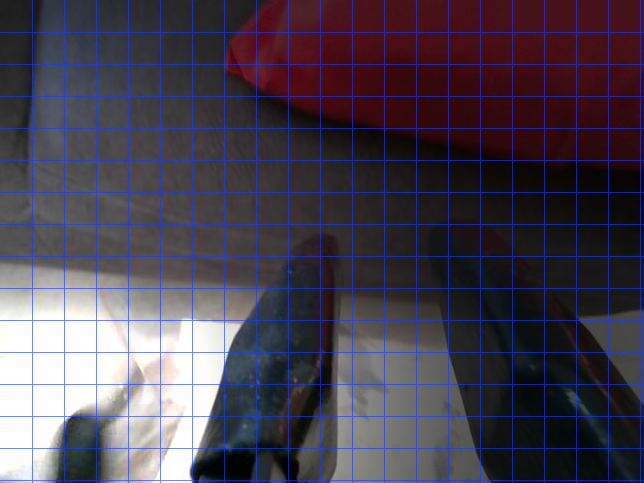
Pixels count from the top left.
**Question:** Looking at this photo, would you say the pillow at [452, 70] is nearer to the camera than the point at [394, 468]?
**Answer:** Yes.

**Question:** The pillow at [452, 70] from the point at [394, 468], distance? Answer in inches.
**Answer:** Around 24.9 in.

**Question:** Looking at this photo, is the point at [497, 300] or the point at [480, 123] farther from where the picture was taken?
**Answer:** The point at [480, 123].

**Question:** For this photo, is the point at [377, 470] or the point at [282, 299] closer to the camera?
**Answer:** The point at [282, 299].

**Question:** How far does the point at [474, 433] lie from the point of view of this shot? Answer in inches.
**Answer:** Around 2.8 in.

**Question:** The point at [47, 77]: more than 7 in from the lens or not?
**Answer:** Yes.

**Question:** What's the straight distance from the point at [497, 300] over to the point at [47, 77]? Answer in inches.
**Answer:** Around 12.8 in.

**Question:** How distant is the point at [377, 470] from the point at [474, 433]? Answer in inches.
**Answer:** Around 25.9 in.

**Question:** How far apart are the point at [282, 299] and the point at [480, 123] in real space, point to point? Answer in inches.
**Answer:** Around 7.4 in.

